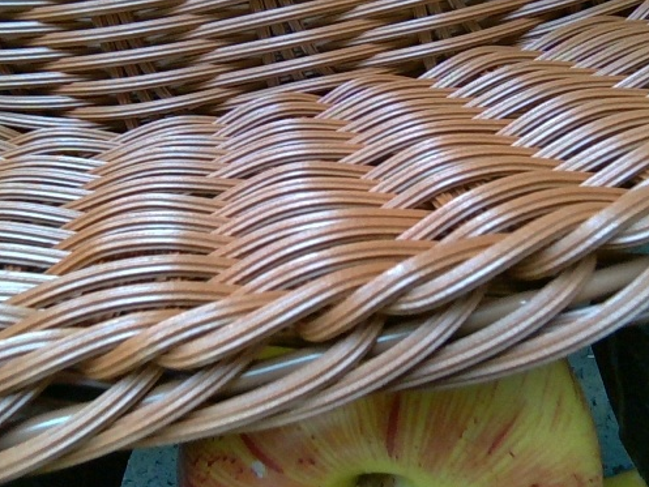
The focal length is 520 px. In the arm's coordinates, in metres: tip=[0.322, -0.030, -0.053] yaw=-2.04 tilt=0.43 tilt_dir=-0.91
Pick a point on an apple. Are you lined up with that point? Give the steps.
Apple: at (512, 438)
Spot straight below the gripper: (370, 303)
Offset right in the picture ≈ 0.012 m
Offset up in the picture ≈ -0.010 m
Picture right, in the arm's axes = (cos(yaw), sin(yaw)) = (cos(-2.04), sin(-2.04)) = (-0.452, -0.892)
Picture up, in the arm's axes = (-sin(yaw), cos(yaw)) = (0.892, -0.452)
Move = offset right × picture right + offset up × picture up = 0.012 × (-0.452, -0.892) + (-0.010) × (0.892, -0.452) = (-0.014, -0.006) m
Goal = tip + move = (0.322, -0.030) + (-0.014, -0.006) = (0.308, -0.036) m
Length of the move = √((-0.014)² + (-0.006)²) = 0.015 m
Lined up (within 0.02 m)? 0.015 < 0.02, so yes
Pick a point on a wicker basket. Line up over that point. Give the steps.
Wicker basket: at (120, 0)
Spot straight below the gripper: (370, 303)
Offset right in the picture ≈ -0.049 m
Offset up in the picture ≈ 0.058 m
Picture right, in the arm's axes = (cos(yaw), sin(yaw)) = (cos(-2.04), sin(-2.04)) = (-0.452, -0.892)
Picture up, in the arm's axes = (-sin(yaw), cos(yaw)) = (0.892, -0.452)
Move = offset right × picture right + offset up × picture up = -0.049 × (-0.452, -0.892) + 0.058 × (0.892, -0.452) = (0.074, 0.017) m
Goal = tip + move = (0.322, -0.030) + (0.074, 0.017) = (0.396, -0.013) m
Length of the move = √(0.074² + 0.017²) = 0.076 m
Lined up before the move (within 0.02 m)? 0.076 ≥ 0.02, so no
